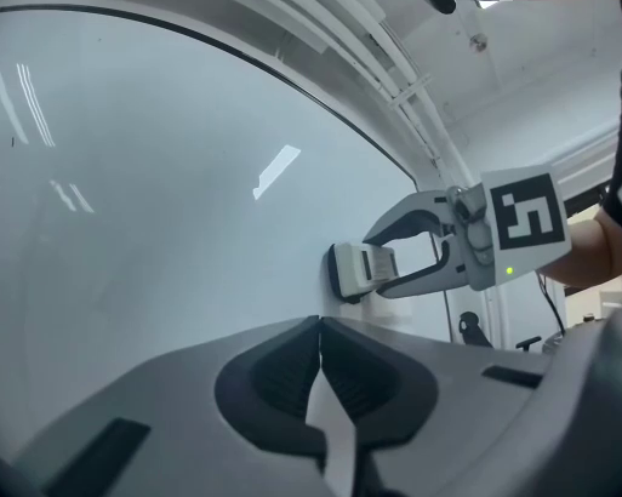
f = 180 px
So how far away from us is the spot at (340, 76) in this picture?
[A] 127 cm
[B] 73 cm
A
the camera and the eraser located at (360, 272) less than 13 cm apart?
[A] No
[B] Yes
A
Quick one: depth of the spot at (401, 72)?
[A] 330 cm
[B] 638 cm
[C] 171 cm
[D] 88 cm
D
